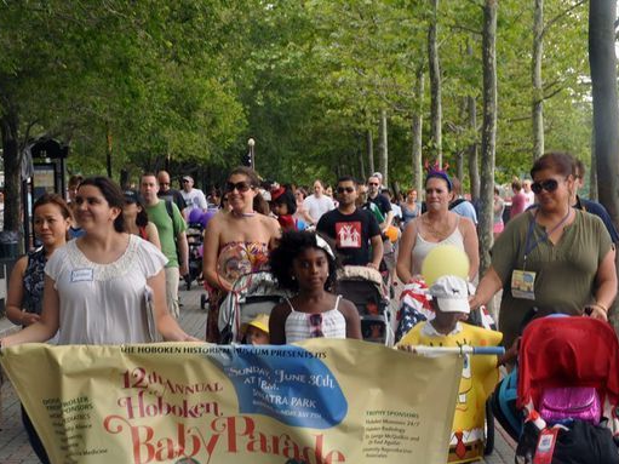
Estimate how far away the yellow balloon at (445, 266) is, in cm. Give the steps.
Opposite edges: (421, 266), (470, 266)
Actual span ≈ 34.8 cm
Span in pixels = 470 - 421 = 49 px
Focal length ≈ 1370 px
Depth = focal length × actual span / span in pixels = 1370 × 34.8 / 49 = 973.0 cm
